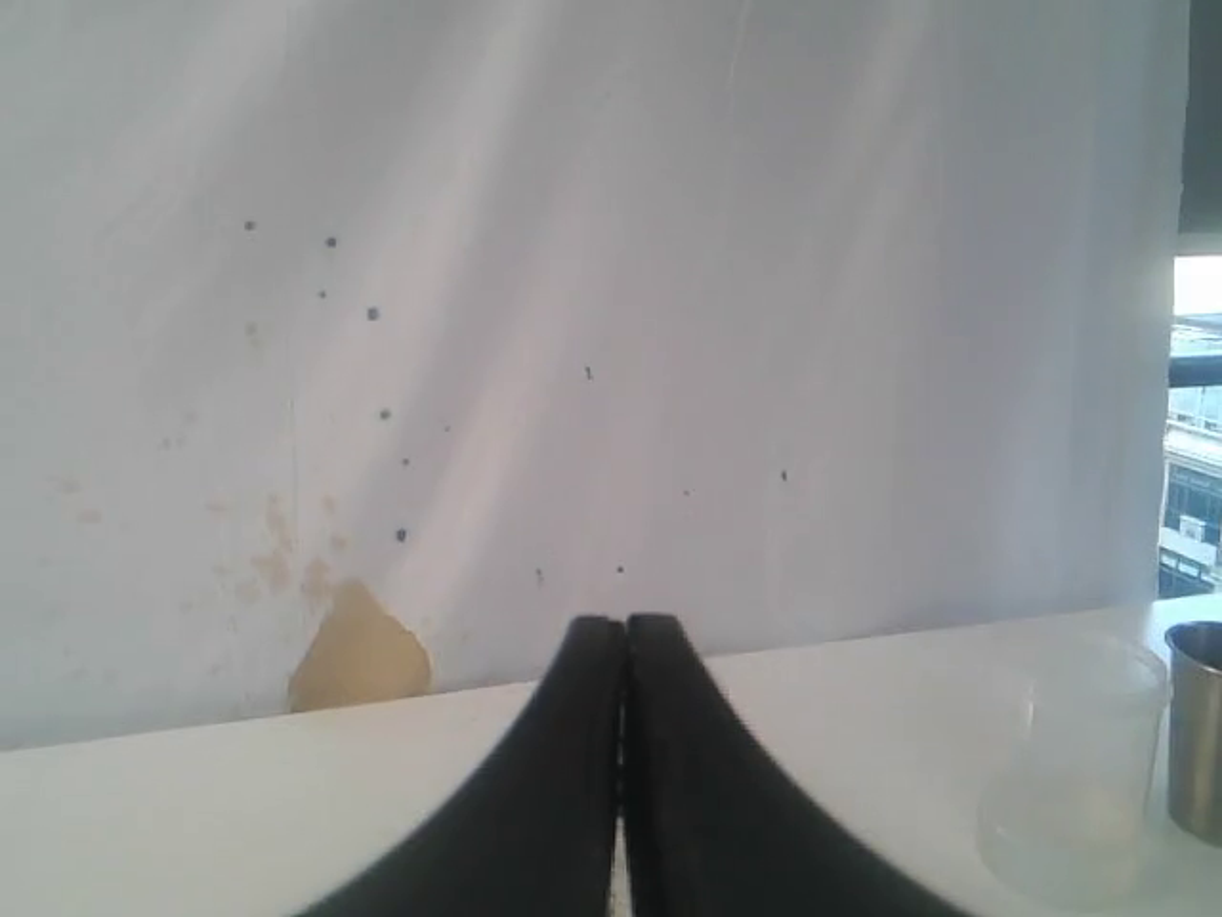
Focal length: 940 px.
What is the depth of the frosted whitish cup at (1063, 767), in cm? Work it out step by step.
True span ≈ 7.7 cm
Edge pixels: (1013, 758), (1150, 785)
Apparent span = sqrt((1150 - 1013)^2 + (785 - 758)^2) = 140 px
Distance from the camera = focal length * true span / apparent span = 940 * 7.7 / 140 = 51.7 cm
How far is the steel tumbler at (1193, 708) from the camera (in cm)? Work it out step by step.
True span ≈ 13.3 cm
Edge pixels: (1193, 621), (1193, 833)
Apparent span = 833 - 621 = 212 px
Distance from the camera = focal length * true span / apparent span = 940 * 13.3 / 212 = 59.0 cm
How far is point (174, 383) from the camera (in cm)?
72.9
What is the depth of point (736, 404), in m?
0.835
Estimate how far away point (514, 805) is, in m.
0.074
